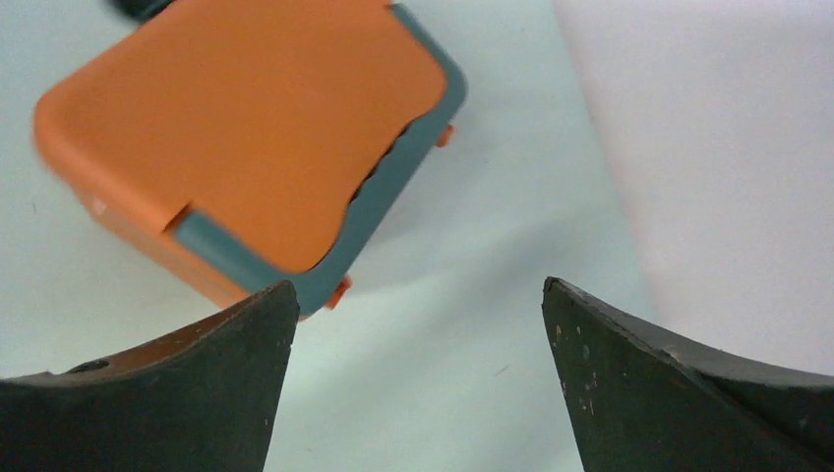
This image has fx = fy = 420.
can u tell if the lid is left or right of gripper
Reply in plain English. Answer: My answer: left.
Quick check: fingertips to the lid, along the approach axis, how far? No need to be exact. Reply in plain English. Answer: It's 9 centimetres.
